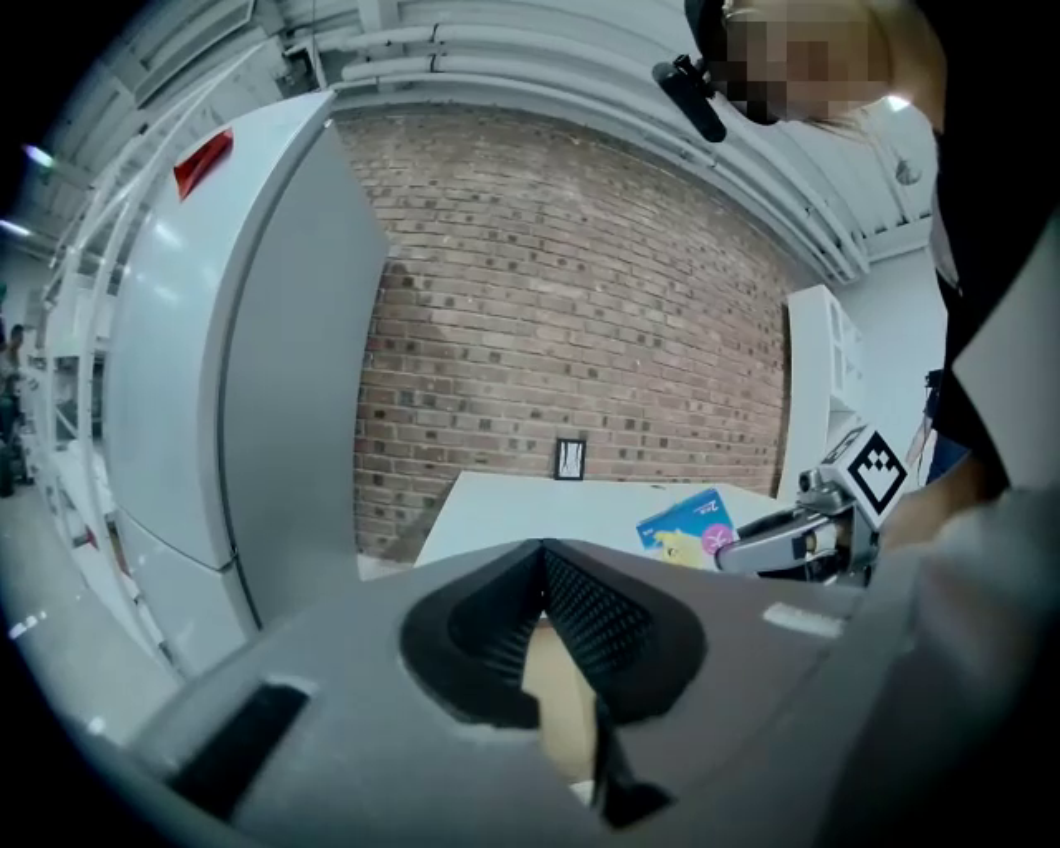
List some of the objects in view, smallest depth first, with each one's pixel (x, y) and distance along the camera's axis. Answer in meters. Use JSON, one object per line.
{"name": "blue yellow book", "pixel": [689, 534], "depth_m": 0.202}
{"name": "black picture frame", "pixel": [563, 446], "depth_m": 0.882}

